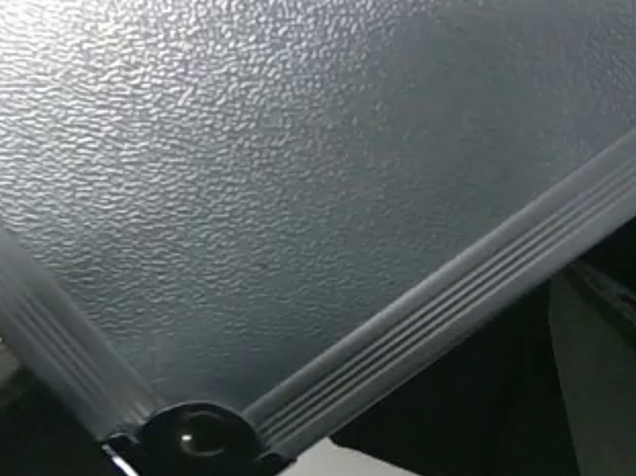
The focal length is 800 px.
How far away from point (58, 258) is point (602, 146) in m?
0.065

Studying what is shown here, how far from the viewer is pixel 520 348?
0.798 feet

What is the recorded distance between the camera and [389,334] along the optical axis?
0.098 m

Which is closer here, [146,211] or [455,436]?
[146,211]

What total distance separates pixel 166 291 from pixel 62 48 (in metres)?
0.029

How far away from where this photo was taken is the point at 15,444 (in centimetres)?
8.7

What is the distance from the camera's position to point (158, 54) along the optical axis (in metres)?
0.087

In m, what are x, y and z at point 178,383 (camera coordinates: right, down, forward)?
(-0.016, 0.017, 0.096)

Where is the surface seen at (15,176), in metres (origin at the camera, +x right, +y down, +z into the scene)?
(-0.032, -0.007, 0.088)

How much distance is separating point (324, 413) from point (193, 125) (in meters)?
0.038

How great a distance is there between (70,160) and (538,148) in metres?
0.054

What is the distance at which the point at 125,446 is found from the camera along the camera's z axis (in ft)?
0.316

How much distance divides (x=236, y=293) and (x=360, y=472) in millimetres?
196

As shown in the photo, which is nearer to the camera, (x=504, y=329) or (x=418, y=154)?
(x=418, y=154)

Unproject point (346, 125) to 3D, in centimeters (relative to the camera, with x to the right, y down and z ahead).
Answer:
(0.3, -1.3, 9.2)

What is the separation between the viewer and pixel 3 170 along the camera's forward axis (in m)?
0.087

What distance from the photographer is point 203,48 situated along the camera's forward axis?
0.286ft

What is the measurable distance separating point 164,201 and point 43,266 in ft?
0.049

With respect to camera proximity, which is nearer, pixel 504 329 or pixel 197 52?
pixel 197 52

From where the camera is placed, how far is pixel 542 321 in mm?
240

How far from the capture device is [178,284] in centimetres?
9.3
